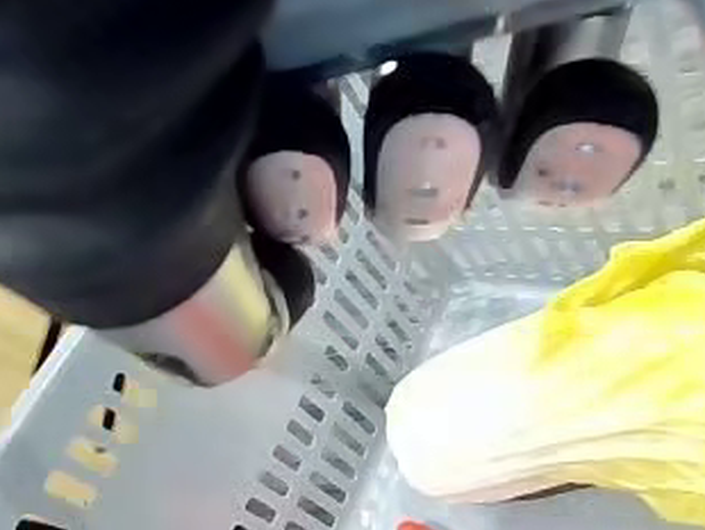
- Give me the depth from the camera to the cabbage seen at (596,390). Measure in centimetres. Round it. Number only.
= 25
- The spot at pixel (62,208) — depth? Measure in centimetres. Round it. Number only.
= 6
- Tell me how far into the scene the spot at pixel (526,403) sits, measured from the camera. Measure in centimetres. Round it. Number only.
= 27
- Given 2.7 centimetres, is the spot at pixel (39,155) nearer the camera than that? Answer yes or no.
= No.
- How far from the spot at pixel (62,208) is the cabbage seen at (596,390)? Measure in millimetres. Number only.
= 227
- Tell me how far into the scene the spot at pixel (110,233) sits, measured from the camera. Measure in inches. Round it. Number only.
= 3
